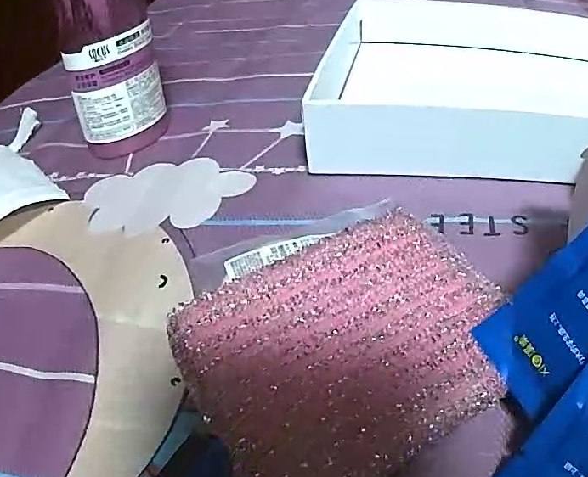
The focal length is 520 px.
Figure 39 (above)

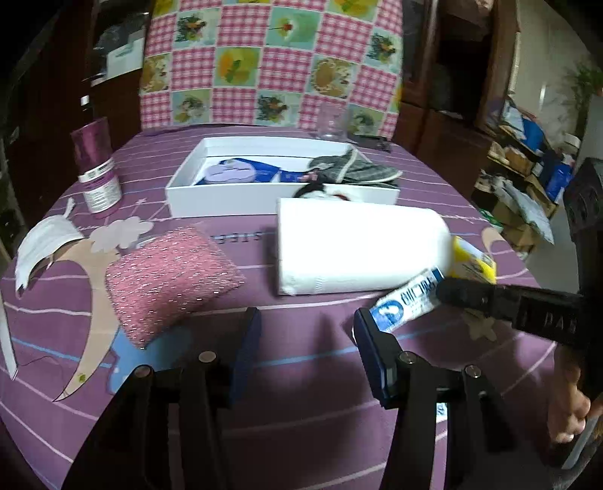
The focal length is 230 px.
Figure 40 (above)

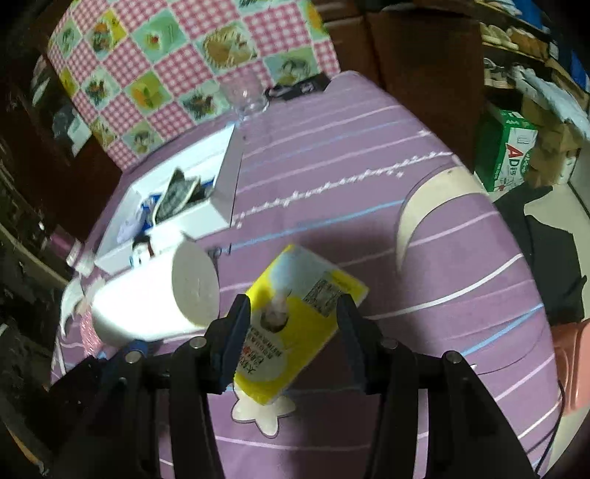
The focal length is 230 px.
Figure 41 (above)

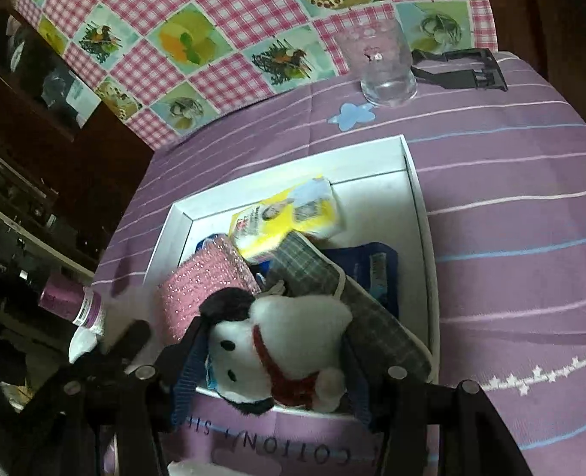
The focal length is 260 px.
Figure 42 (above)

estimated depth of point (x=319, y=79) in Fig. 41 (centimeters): 38.9
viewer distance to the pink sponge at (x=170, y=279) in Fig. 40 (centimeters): 14.7
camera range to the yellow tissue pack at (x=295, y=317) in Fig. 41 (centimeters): 13.4
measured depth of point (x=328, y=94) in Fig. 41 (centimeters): 36.4
